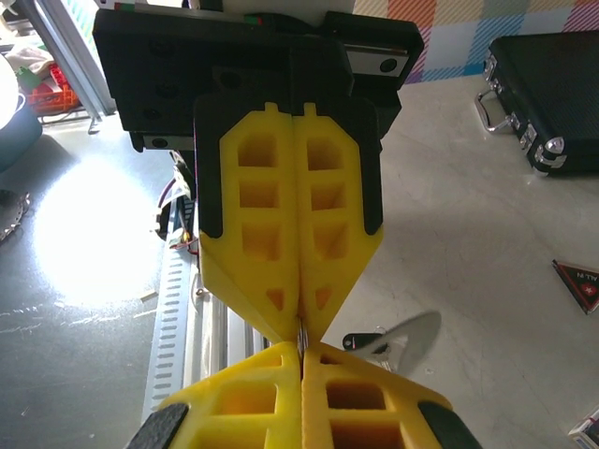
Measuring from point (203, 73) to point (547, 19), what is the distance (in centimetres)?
83.9

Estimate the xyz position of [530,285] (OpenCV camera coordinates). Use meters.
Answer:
(0.275, 0.070, 0.427)

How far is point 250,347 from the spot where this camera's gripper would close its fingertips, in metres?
0.343

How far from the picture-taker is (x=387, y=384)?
0.226ft

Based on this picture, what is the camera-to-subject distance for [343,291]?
9.8 cm

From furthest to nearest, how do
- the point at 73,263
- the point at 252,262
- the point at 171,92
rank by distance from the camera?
the point at 73,263 > the point at 171,92 > the point at 252,262

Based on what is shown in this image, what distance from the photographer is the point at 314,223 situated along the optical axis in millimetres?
97

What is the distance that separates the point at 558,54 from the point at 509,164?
8.60 inches

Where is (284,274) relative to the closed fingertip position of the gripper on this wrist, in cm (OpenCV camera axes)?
(-0.4, -2.3, 0.2)

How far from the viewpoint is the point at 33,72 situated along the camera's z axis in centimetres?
78.8

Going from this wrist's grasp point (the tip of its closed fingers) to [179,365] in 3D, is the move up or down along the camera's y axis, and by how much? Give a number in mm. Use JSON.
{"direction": "down", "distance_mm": 120}

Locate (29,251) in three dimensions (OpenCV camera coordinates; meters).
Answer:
(-0.382, 0.036, 0.524)

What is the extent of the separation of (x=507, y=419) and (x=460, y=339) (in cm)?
8.3

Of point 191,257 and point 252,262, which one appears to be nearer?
point 252,262

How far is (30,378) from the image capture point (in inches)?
16.16

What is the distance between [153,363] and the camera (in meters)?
0.411

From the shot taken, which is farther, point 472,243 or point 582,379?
point 472,243

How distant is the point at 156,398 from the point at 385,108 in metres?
0.384

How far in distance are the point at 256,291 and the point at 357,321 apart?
350 mm

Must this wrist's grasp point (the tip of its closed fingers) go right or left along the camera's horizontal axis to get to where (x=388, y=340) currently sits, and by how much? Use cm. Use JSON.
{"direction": "right", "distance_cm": 10.2}

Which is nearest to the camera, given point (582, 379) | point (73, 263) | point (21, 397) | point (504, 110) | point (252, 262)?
point (252, 262)

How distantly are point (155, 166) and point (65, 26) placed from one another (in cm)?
26.8

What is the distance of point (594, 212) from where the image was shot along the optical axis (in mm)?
481

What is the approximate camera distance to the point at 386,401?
2.58 inches

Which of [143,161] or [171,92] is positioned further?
[143,161]

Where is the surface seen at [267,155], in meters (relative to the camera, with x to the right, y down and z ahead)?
(-0.008, -0.019, 0.100)

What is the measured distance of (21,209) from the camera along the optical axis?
57.4 centimetres
